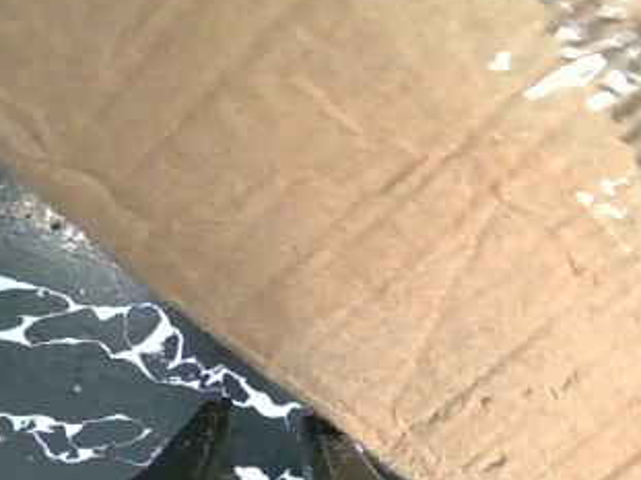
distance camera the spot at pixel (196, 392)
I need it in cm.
31.4 centimetres

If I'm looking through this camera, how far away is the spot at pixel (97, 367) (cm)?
29.9 centimetres

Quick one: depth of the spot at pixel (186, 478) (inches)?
3.9 inches

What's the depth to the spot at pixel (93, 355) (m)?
0.298 metres

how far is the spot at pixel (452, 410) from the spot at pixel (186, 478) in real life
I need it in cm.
4.8 centimetres

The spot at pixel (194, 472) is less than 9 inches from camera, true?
Yes

